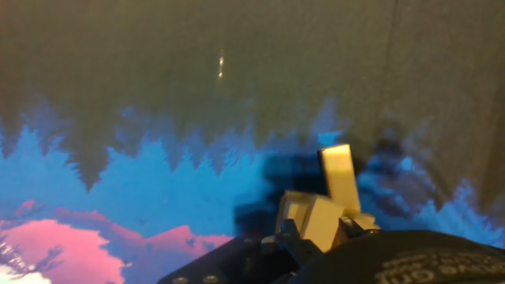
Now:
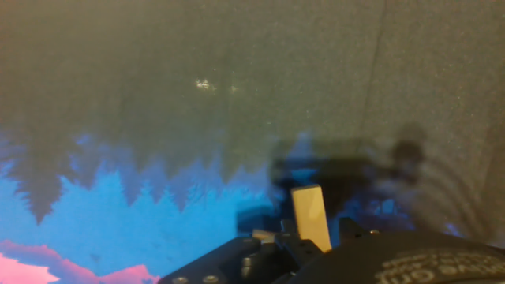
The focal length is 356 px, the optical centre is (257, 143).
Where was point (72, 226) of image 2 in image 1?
[119, 192]
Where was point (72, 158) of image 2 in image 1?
[117, 130]
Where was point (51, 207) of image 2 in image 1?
[99, 176]
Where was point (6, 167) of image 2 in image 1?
[56, 140]
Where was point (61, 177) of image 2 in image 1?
[107, 148]
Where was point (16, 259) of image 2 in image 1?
[68, 225]
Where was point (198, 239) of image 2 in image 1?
[234, 200]
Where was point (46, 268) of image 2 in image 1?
[97, 232]
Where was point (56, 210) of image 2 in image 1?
[104, 178]
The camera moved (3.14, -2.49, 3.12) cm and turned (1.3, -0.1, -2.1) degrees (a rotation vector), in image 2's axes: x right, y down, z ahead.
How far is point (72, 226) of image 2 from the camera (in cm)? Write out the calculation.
In image 1: (119, 192)
Lens distortion: small
Without the rotation = (119, 192) rotated by (-1.3, 0.1, 2.1) degrees = (117, 195)
Shift in x = 117 - 72 = 45 px
Pixels from centre = 117 - 257 = -140 px
Depth = (focal length * move right - pixels from centre * move ahead) / shift = (356 * 3.14 - (-140) * 3.12) / 45 = (1117.84 - (-436.8)) / 45 = 1554.64 / 45 = 34.5 cm
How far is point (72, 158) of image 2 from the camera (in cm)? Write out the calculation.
In image 1: (117, 130)
Lens distortion: small
Without the rotation = (117, 130) rotated by (-1.3, 0.1, 2.1) degrees = (118, 133)
Shift in x = 118 - 72 = 46 px
Pixels from centre = 118 - 257 = -139 px
Depth = (focal length * move right - pixels from centre * move ahead) / shift = (356 * 3.14 - (-139) * 3.12) / 46 = (1117.84 - (-433.68)) / 46 = 1551.52 / 46 = 33.7 cm
